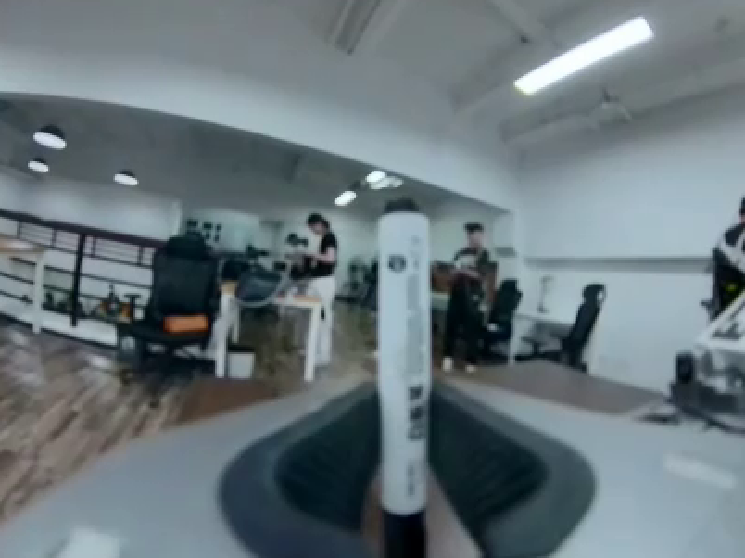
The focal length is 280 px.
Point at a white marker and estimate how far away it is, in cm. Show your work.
Location: (403, 319)
Opposite edges: (380, 391), (429, 391)
Apparent span = 429 − 380 = 49 px
True span ≈ 1.9 cm
Depth = focal length × true span / apparent span = 280 × 1.9 / 49 = 10.9 cm
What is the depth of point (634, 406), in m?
0.54
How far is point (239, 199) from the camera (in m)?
5.59
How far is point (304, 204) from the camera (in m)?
6.26
